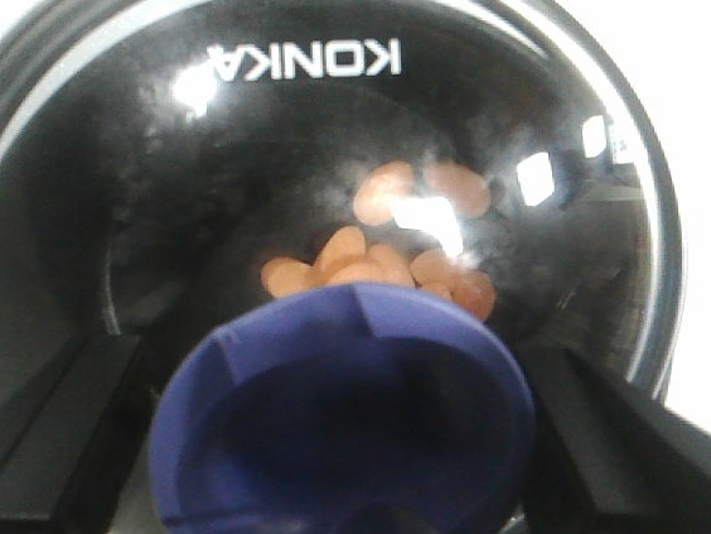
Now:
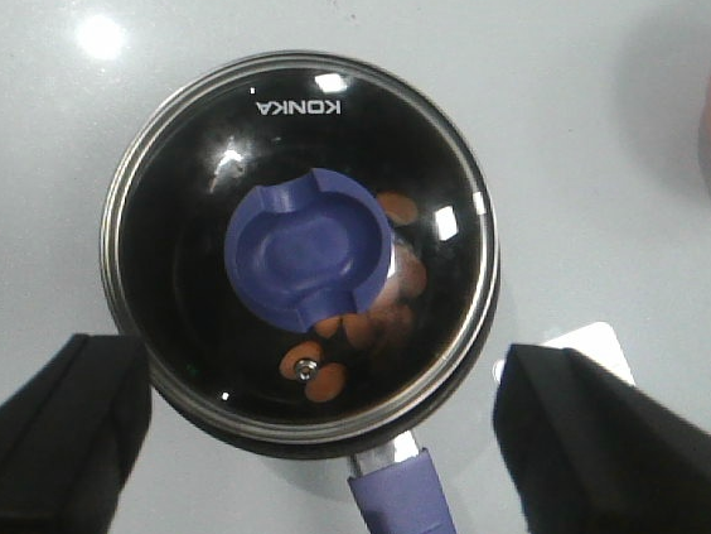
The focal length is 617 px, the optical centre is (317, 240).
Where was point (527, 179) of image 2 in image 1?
[671, 138]
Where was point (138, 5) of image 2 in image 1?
out of view
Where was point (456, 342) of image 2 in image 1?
hidden
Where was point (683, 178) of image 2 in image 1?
out of view
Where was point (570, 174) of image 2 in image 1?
out of view
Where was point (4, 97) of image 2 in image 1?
out of view
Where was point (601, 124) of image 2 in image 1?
out of view
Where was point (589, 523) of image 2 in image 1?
on the gripper
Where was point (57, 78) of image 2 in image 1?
out of view
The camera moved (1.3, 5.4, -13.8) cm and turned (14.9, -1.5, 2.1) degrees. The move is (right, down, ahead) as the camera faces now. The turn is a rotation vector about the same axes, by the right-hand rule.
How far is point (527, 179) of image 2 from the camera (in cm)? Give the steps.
Match in image 1: (671, 138)
Lens distortion: small
Without the rotation = (671, 138) rotated by (-14.9, 1.5, -2.1) degrees = (687, 286)
Disparity in x = 687 − 527 = 160 px
Pixels from centre = 687 − 317 = 370 px
Depth = (focal length × move right − pixels from centre × move ahead) / disparity = (617 × 1.3 − 370 × (-13.8)) / 160 = (802.1 − (-5106)) / 160 = 5908.1 / 160 = 36.9 cm
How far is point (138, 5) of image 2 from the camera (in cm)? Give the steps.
Match in image 1: out of view, so can't triangulate
Estimated depth ≈ 37.3 cm
